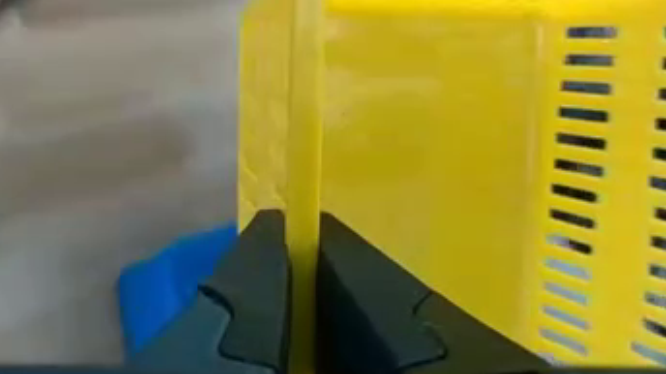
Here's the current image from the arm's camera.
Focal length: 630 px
need distance point <246, 270> to point <382, 219>
Report lengths in m.
0.101 metres
Please tell me the depth of point <153, 367> as seen from the camera. Report lengths in m.
0.057 metres
Distance of point <413, 111> from the lens, in m?
0.180 metres
Where along the depth axis is point <382, 219>, counting from the camera, in m?
0.179 metres
Give the 3D distance separating point <128, 105> and point <153, 367>. Report lengths in m.
0.315 metres
Estimate depth: point <378, 161>. Report lengths in m.
0.177 metres
Is point <128, 105> or point <246, 270> the nearer one?
Point <246, 270>
distance camera point <97, 140>
Report lengths in m.
0.330 metres
